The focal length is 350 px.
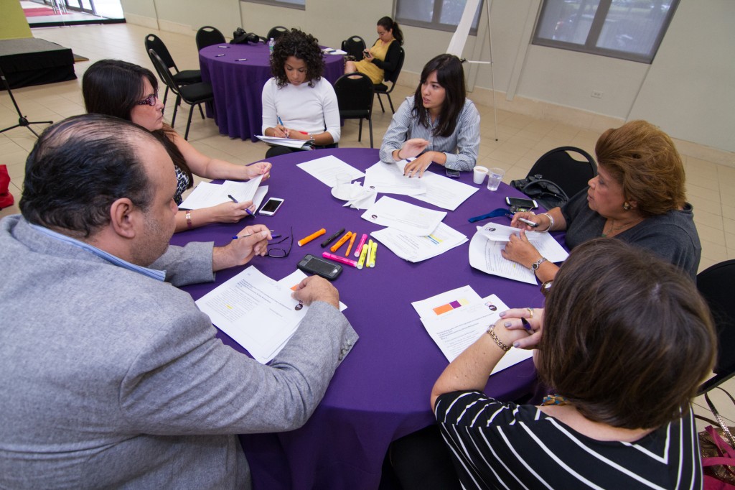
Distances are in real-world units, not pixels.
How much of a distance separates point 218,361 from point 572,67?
6.74 meters

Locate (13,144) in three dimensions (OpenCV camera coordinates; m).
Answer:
(-4.03, -1.14, 4.03)

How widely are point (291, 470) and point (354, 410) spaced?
1.09 ft

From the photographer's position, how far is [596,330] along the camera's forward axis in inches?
26.7

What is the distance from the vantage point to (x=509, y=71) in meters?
6.04

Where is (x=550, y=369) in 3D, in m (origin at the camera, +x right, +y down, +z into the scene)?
(0.39, 0.27, 0.76)

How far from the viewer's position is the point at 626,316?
0.65 m

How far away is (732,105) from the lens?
471cm

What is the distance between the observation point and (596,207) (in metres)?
1.52

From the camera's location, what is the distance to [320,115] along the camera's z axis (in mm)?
2934

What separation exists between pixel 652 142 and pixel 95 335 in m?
1.79

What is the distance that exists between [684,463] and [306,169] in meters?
1.82

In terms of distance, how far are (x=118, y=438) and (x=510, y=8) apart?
22.8 ft

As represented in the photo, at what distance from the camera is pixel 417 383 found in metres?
0.95

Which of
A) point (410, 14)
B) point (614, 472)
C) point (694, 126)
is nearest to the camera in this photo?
point (614, 472)

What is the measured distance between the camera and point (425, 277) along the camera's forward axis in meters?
1.28

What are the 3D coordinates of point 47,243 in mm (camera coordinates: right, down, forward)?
(-610, -2, 674)

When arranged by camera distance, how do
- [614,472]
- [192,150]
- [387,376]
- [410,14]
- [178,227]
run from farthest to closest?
[410,14] > [192,150] > [178,227] > [387,376] > [614,472]

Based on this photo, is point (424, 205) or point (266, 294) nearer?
point (266, 294)

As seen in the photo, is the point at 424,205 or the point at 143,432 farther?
the point at 424,205

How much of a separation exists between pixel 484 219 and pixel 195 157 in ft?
5.32

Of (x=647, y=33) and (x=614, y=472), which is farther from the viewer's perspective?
(x=647, y=33)

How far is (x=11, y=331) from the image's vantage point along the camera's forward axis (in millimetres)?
582
